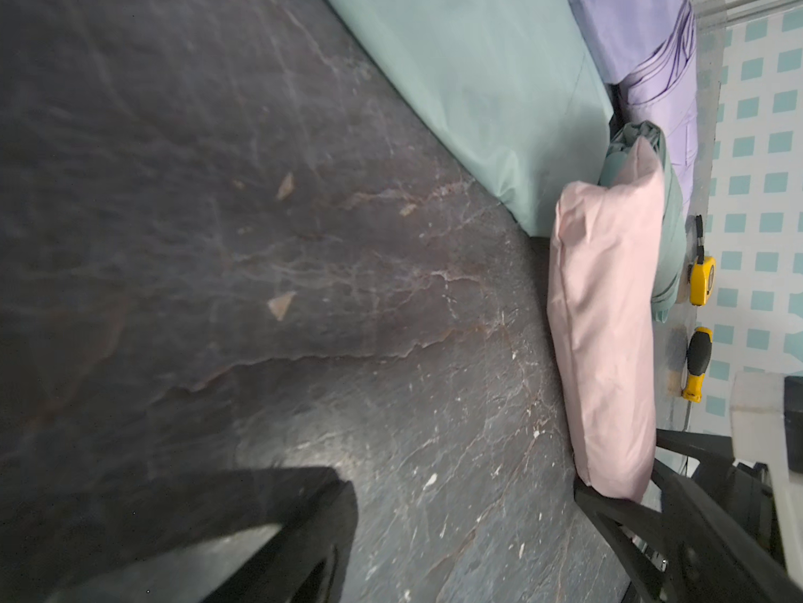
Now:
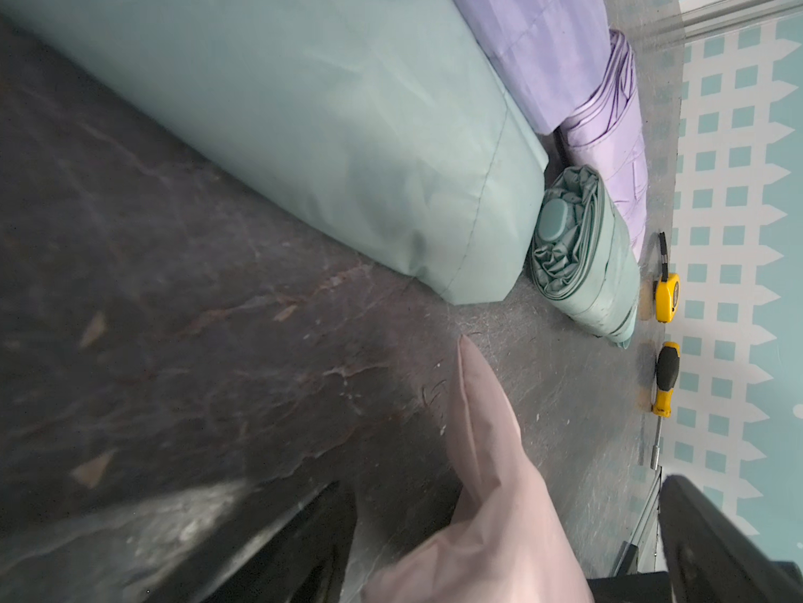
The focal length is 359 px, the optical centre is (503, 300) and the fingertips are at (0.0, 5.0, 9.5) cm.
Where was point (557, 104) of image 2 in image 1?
[629, 52]
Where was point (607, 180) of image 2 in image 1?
[666, 137]
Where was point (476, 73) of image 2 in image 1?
[562, 16]
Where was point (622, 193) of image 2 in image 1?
[676, 156]
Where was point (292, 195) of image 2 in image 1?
[424, 102]
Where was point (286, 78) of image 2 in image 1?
out of view
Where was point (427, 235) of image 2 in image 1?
[516, 161]
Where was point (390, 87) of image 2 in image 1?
[496, 18]
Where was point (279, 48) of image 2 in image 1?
out of view
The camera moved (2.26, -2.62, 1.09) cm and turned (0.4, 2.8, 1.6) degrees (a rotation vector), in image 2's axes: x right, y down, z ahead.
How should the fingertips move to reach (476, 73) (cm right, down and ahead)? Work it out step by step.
Match in image 1: (562, 16)
Lens distortion: small
Corrected for the turn = (562, 16) rotated by (-0.4, -2.8, -1.6) degrees = (536, 21)
Disparity in x = 536 - 476 = 60 px
Pixels from centre = 536 - 503 = 33 px
Depth = (focal length × move right - pixels from centre × move ahead) / disparity = (359 × 2.26 - 33 × 1.09) / 60 = (811.34 - 35.97) / 60 = 775.37 / 60 = 12.9 cm
Right of the camera ≈ -1.0 cm
Down from the camera ≈ -7.6 cm
From the fingertips = (right, down, depth) - fingertips = (-1.0, -7.6, 12.9) - (0.0, 5.0, 9.5) = (-1.0, -12.6, 3.4) cm
Between the fingers? no
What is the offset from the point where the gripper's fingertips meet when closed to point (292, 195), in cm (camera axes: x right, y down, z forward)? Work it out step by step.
Match in image 1: (424, 102)
Lens distortion: small
Corrected for the turn = (424, 102) rotated by (-0.4, -2.8, -1.6) degrees = (400, 105)
Disparity in x = 400 - 292 = 108 px
Pixels from centre = 400 - 503 = -103 px
Depth = (focal length × move right - pixels from centre × move ahead) / disparity = (359 × 2.26 - (-103) × 1.09) / 108 = (811.34 - (-112.27)) / 108 = 923.61 / 108 = 8.6 cm
Right of the camera = (x - centre x) × depth / focal length = (292 - 503) × 8.6 / 359 = -5.1 cm
Down from the camera = (y - centre y) × depth / focal length = (195 - 300) × 8.6 / 359 = -2.5 cm
From the fingertips = (right, down, depth) - fingertips = (-5.1, -2.5, 8.6) - (0.0, 5.0, 9.5) = (-5.1, -7.5, -0.9) cm
Between the fingers? no
